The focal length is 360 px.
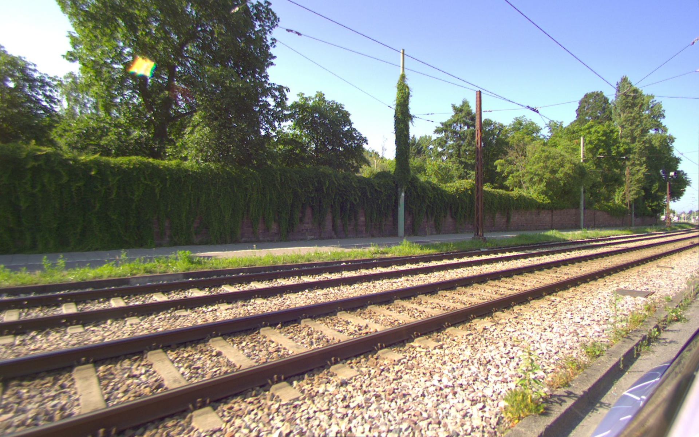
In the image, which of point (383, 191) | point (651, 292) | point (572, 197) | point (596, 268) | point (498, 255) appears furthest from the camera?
point (572, 197)

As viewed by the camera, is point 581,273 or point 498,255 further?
point 498,255

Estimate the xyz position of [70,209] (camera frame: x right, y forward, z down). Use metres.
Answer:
(-8.24, 10.86, -0.12)

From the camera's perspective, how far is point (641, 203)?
5959 cm

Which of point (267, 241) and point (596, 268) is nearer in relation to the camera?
point (596, 268)

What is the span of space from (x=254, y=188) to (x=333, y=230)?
15.8 feet

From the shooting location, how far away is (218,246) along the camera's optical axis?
42.9 feet

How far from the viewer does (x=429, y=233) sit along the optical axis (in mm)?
22872

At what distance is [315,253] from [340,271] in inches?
80.6

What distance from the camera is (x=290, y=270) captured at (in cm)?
861

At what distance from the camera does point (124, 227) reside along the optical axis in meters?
11.9

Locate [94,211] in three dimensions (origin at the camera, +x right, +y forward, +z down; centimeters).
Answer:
(-777, 1122, -7)

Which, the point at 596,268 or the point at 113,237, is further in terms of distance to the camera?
the point at 113,237

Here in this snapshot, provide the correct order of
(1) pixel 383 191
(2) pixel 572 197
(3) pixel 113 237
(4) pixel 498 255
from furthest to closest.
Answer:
(2) pixel 572 197, (1) pixel 383 191, (4) pixel 498 255, (3) pixel 113 237

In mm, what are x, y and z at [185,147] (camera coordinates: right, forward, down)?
(-5898, 13349, -2385)

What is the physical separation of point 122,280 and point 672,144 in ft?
345

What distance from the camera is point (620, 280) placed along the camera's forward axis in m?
8.61

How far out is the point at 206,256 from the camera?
420 inches

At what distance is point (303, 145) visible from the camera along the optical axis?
21560mm

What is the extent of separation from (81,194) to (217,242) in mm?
4535

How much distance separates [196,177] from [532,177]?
34106 millimetres

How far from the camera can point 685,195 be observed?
76.7 m

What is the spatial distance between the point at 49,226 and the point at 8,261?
5.72ft
